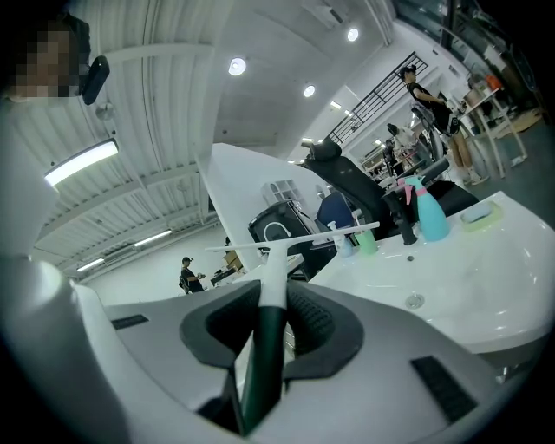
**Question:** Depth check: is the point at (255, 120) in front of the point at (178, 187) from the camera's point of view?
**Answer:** nope

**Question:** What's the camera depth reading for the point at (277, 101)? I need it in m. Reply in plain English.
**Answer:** The depth is 4.05 m.

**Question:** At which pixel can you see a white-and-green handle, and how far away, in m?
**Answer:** (271, 285), 0.10 m

